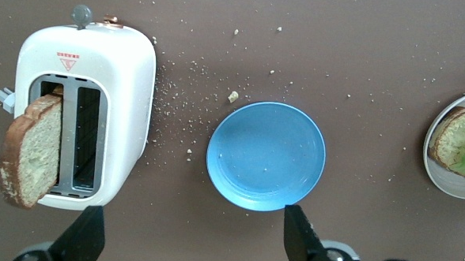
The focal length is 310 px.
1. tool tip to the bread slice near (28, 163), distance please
22 cm
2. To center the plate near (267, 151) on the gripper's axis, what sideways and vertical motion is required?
right by 10 cm / down by 6 cm
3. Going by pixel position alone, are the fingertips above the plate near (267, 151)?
no
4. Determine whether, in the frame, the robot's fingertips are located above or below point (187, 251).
above
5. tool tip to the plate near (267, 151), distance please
38 cm
